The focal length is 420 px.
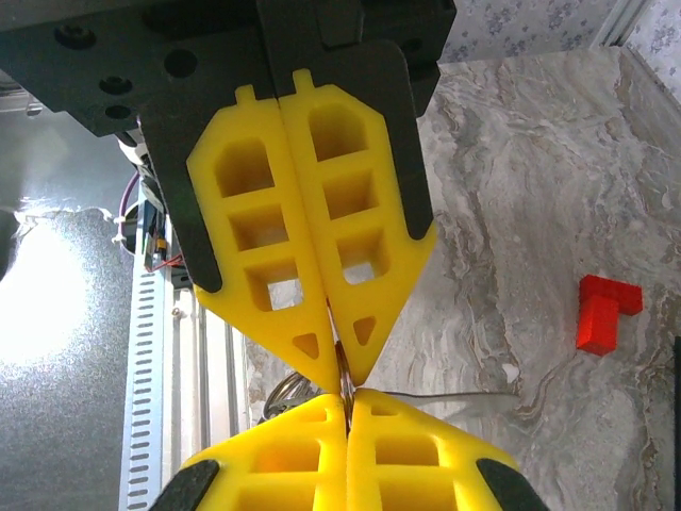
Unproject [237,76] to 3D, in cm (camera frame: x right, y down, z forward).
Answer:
(-2.0, -3.4, 7.9)

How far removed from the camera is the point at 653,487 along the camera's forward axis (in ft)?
1.350

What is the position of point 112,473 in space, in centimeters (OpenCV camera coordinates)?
(-23.0, 21.7, 41.2)

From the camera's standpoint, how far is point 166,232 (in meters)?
0.546

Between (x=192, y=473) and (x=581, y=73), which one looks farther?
(x=581, y=73)

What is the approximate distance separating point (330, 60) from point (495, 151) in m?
0.603

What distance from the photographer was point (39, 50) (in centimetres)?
7.8

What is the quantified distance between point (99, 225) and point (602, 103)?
2.595ft

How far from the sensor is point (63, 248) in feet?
1.747

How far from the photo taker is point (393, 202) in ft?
0.274

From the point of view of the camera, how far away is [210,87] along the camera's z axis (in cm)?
7.7

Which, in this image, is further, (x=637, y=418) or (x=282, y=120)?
(x=637, y=418)

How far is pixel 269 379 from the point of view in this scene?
17.98 inches

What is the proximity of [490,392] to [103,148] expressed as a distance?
623mm

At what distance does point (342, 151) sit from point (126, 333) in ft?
1.572

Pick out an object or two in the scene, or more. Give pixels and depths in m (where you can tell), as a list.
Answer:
- thin silver keyring (342,367)
- red block (607,312): 0.468 m

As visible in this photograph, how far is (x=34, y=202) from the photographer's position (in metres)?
0.565

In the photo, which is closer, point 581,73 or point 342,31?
point 342,31
